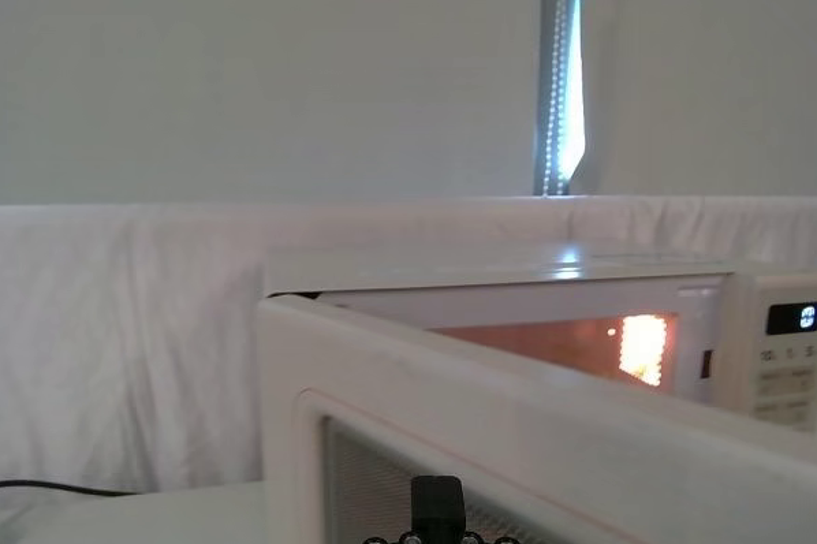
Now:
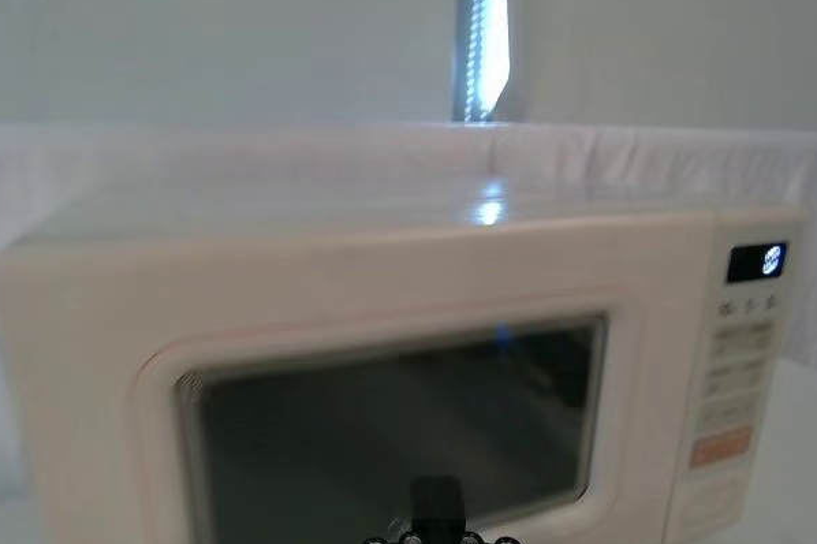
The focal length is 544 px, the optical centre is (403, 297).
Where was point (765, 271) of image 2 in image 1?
[803, 325]
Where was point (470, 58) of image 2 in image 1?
[549, 135]
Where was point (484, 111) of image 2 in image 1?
[561, 180]
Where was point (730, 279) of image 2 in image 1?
[769, 331]
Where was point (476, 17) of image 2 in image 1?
[554, 101]
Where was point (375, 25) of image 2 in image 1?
[467, 111]
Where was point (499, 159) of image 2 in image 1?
[576, 225]
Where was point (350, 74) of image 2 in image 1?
[446, 152]
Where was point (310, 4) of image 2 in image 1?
[415, 97]
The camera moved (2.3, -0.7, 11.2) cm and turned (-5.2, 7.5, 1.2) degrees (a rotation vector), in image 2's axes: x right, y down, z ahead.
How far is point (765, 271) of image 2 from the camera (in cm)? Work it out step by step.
Match in image 1: (803, 325)
Lens distortion: small
Without the rotation = (803, 325) rotated by (5.2, -7.5, -1.2) degrees = (702, 268)
Disparity in x = 702 - 765 = -63 px
Pixels from centre = 702 - 403 = 299 px
Depth = (focal length * move right - pixels from centre * move ahead) / disparity = (544 * 2.3 - 299 * 11.2) / (-63) = (1251.2 - 3348.8) / (-63) = -2097.6 / (-63) = 33.3 cm
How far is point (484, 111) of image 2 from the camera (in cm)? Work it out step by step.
Match in image 1: (561, 180)
Lens distortion: small
Without the rotation = (561, 180) rotated by (5.2, -7.5, -1.2) degrees = (486, 129)
Disparity in y = 129 - 111 = 18 px
Pixels from centre = 129 - 297 = -168 px
Depth = (focal length * move down - pixels from centre * move ahead) / disparity = (544 * (-0.7) - (-168) * 11.2) / 18 = (-380.8 - (-1881.6)) / 18 = 1500.8 / 18 = 83.4 cm
